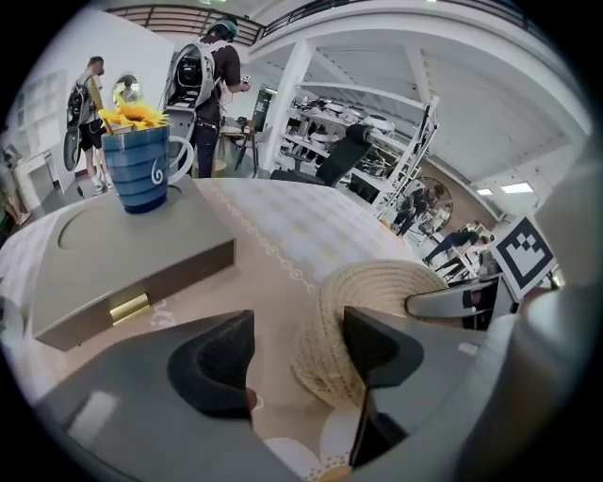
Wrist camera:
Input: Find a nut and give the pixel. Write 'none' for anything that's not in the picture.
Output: none
Input: I'm trying to tell which is farther from the camera, the table @ (268, 273) or point (258, 301). Reply in plain English. Write 'none' for anything that's not in the picture.
Output: I'd go with the table @ (268, 273).
